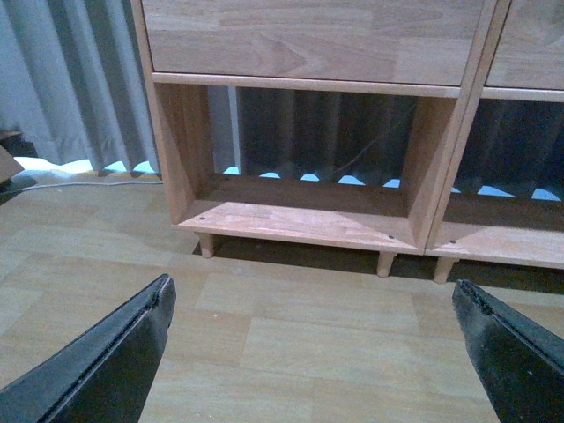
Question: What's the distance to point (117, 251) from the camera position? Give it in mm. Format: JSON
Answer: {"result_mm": 937}

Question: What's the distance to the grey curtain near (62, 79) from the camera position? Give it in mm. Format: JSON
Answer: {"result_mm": 1109}

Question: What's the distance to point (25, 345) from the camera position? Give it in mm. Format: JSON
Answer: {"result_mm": 690}

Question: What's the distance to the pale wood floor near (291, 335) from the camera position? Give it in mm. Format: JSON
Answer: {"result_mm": 716}

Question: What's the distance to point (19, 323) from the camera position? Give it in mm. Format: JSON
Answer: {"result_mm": 734}

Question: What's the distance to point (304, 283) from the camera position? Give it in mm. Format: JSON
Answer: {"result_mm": 846}

